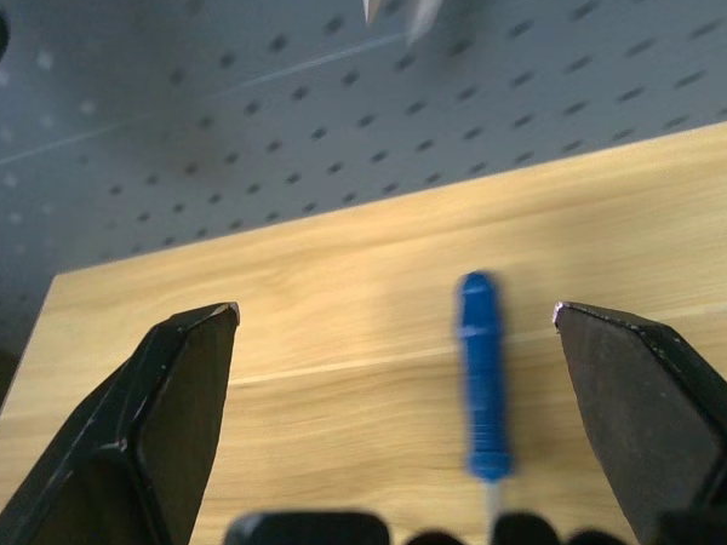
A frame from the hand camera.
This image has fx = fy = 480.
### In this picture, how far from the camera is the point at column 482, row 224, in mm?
245 millimeters

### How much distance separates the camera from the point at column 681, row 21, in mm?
189 millimeters

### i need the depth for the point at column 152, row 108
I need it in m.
0.229 meters

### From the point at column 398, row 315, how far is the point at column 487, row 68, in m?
0.120 meters

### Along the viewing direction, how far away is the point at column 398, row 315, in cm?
23.6 centimeters

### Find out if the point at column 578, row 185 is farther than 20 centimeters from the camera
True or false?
true

